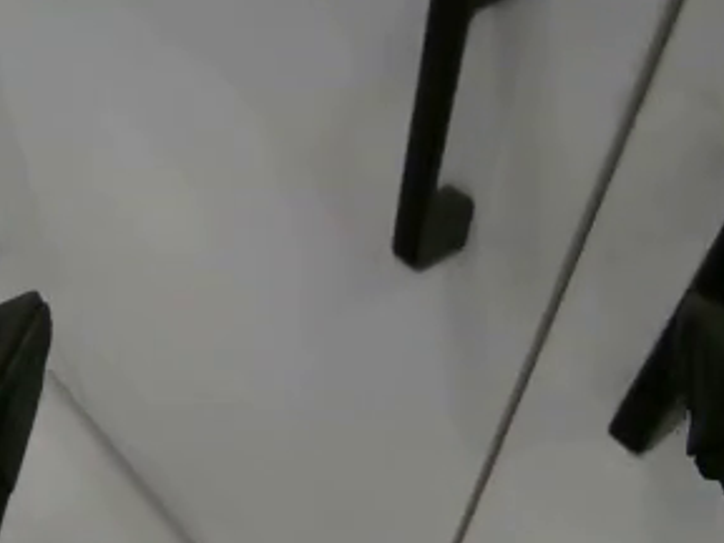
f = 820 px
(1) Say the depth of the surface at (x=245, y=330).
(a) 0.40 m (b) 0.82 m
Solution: (a)
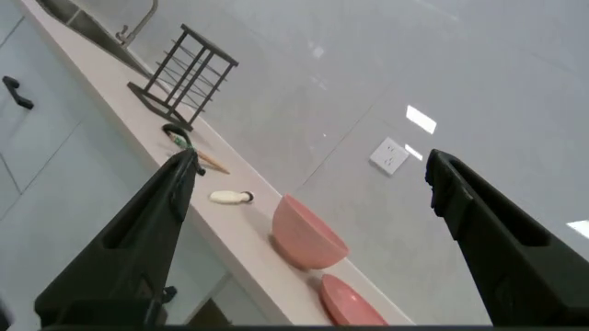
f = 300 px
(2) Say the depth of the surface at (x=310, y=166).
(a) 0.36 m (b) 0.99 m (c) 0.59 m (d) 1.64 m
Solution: (b)
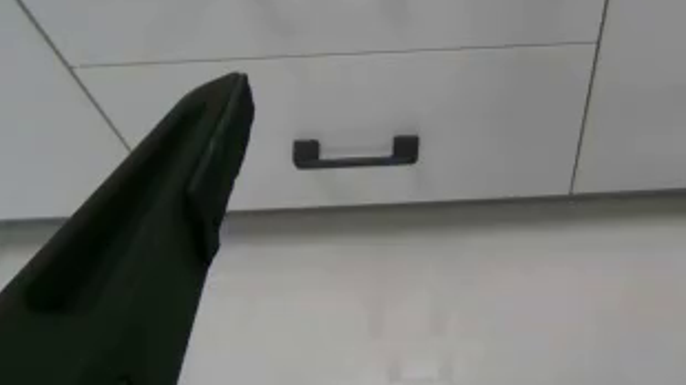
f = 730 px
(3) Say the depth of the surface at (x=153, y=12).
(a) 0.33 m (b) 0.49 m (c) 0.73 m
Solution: (b)
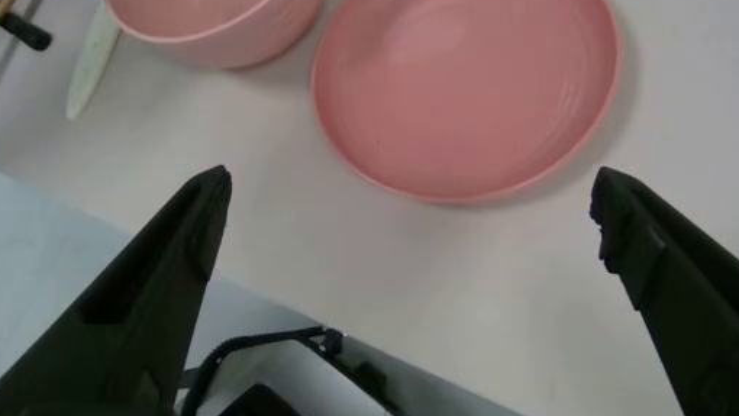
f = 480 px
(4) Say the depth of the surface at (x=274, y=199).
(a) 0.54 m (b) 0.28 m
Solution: (b)
